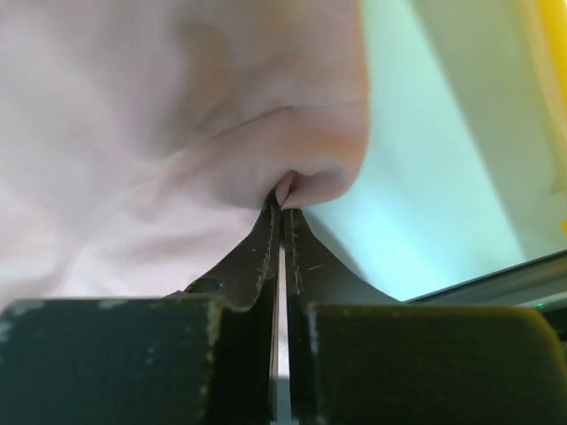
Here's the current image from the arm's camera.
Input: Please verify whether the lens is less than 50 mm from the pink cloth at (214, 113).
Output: No.
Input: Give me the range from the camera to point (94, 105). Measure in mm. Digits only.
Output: 127
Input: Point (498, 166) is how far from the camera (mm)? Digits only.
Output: 143
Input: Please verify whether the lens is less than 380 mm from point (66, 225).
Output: Yes.
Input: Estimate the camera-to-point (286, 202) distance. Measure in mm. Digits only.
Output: 140
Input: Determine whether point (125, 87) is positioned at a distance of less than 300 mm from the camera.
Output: Yes.
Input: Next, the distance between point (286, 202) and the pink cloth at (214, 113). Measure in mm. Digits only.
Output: 42
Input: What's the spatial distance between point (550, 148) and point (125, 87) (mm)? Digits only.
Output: 154
